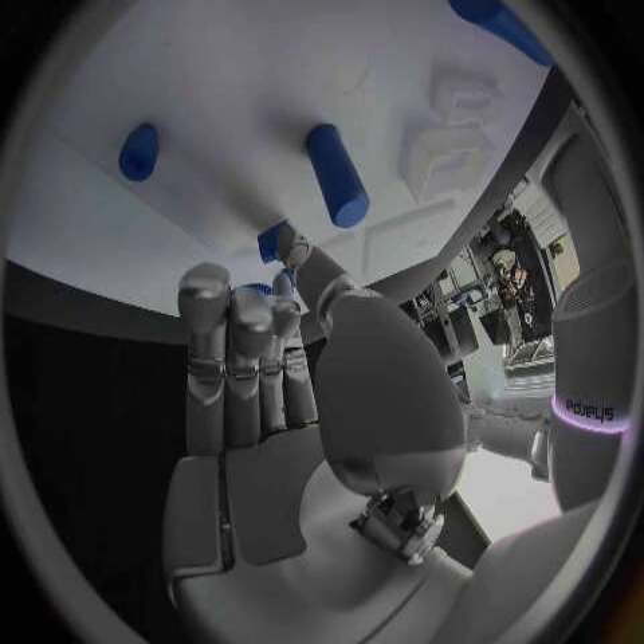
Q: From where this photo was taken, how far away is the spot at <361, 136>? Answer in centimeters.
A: 7.8 cm
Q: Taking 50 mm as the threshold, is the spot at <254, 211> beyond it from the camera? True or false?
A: true
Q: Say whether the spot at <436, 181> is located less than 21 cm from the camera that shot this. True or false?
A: true
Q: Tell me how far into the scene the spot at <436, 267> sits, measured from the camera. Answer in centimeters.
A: 39.4 cm
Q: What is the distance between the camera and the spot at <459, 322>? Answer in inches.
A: 41.8 in
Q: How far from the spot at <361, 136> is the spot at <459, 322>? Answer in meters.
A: 1.402 m
